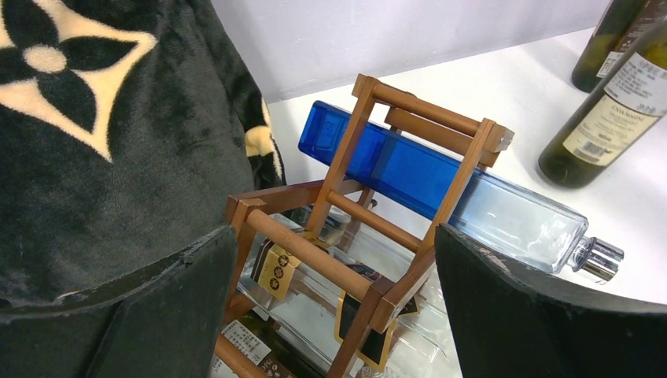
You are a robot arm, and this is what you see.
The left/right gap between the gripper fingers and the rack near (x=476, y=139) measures 10.6 cm right.
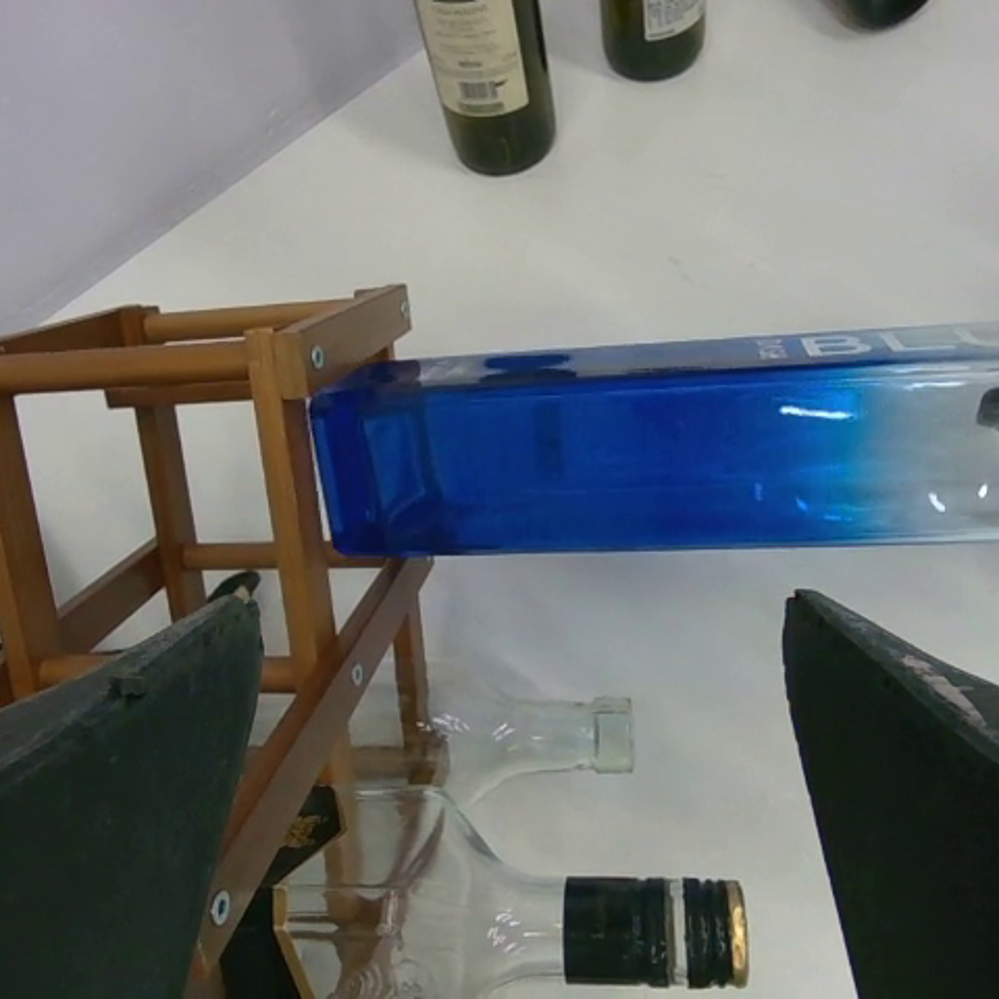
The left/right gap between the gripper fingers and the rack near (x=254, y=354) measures 7.9 cm left.
